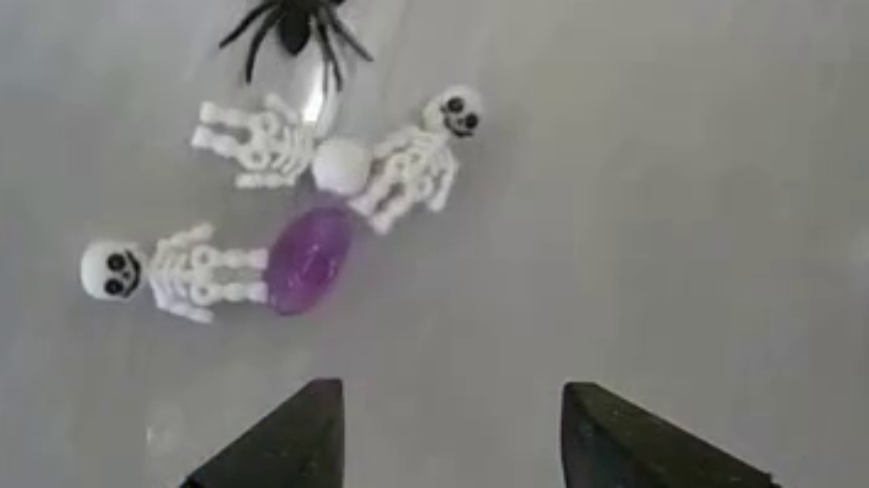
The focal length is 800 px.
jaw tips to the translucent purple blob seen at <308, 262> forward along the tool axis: 6.2 centimeters
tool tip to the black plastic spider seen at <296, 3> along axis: 7.1 centimeters
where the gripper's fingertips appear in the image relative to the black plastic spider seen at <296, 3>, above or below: below
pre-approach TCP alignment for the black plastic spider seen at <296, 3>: left: 2.8 centimeters / up: 5.2 centimeters
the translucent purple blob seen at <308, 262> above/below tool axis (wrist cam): up: 0.1 centimeters
